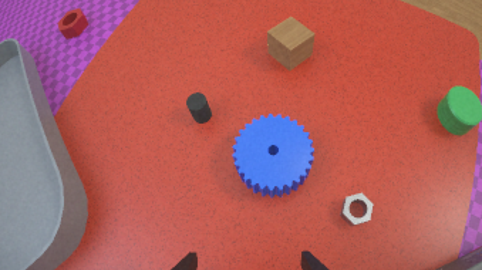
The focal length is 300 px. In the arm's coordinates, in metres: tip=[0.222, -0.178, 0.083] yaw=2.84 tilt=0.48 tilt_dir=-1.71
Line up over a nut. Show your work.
Nut: at (364, 209)
Spot straight below the gripper: (256, 260)
Gap right in the picture ~ 0.074 m
Gap up in the picture ~ 0.030 m
Picture right, in the arm's axes = (cos(yaw), sin(yaw)) = (cos(2.84), sin(2.84)) = (-0.955, 0.297)
Picture up, in the arm's axes = (-sin(yaw), cos(yaw)) = (-0.297, -0.955)
Move = gap right * picture right + gap up * picture up = 0.074 * (-0.955, 0.297) + 0.030 * (-0.297, -0.955) = (-0.080, -0.007) m
Target = tip + move = (0.222, -0.178) + (-0.080, -0.007) = (0.142, -0.185) m
Distance to move = sqrt((-0.080)**2 + (-0.007)**2) = 0.080 m
Already lined up (within 0.02 m)? 0.080 >= 0.02, so no
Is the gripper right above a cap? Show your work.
Cap: at (199, 107)
Spot straight below the gripper: (256, 260)
Gap right in the picture ~ -0.037 m
Gap up in the picture ~ 0.105 m
Picture right, in the arm's axes = (cos(yaw), sin(yaw)) = (cos(2.84), sin(2.84)) = (-0.955, 0.297)
Picture up, in the arm's axes = (-sin(yaw), cos(yaw)) = (-0.297, -0.955)
Move = gap right * picture right + gap up * picture up = -0.037 * (-0.955, 0.297) + 0.105 * (-0.297, -0.955) = (0.004, -0.111) m
Target = tip + move = (0.222, -0.178) + (0.004, -0.111) = (0.226, -0.289) m
Distance to move = sqrt(0.004**2 + (-0.111)**2) = 0.111 m
Lined up (within 0.02 m)? 0.111 >= 0.02, so no
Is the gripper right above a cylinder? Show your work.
Cylinder: at (459, 111)
Spot straight below the gripper: (256, 260)
Gap right in the picture ~ 0.161 m
Gap up in the picture ~ 0.095 m
Picture right, in the arm's axes = (cos(yaw), sin(yaw)) = (cos(2.84), sin(2.84)) = (-0.955, 0.297)
Picture up, in the arm's axes = (-sin(yaw), cos(yaw)) = (-0.297, -0.955)
Move = gap right * picture right + gap up * picture up = 0.161 * (-0.955, 0.297) + 0.095 * (-0.297, -0.955) = (-0.182, -0.043) m
Target = tip + move = (0.222, -0.178) + (-0.182, -0.043) = (0.040, -0.221) m
Distance to move = sqrt((-0.182)**2 + (-0.043)**2) = 0.187 m
Lined up (within 0.02 m)? 0.187 >= 0.02, so no
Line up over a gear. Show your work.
Gear: at (268, 165)
Spot straight below the gripper: (256, 260)
Gap right in the picture ~ 0.010 m
Gap up in the picture ~ 0.059 m
Picture right, in the arm's axes = (cos(yaw), sin(yaw)) = (cos(2.84), sin(2.84)) = (-0.955, 0.297)
Picture up, in the arm's axes = (-sin(yaw), cos(yaw)) = (-0.297, -0.955)
Move = gap right * picture right + gap up * picture up = 0.010 * (-0.955, 0.297) + 0.059 * (-0.297, -0.955) = (-0.027, -0.053) m
Target = tip + move = (0.222, -0.178) + (-0.027, -0.053) = (0.195, -0.231) m
Distance to move = sqrt((-0.027)**2 + (-0.053)**2) = 0.059 m
Already lined up (within 0.02 m)? 0.059 >= 0.02, so no
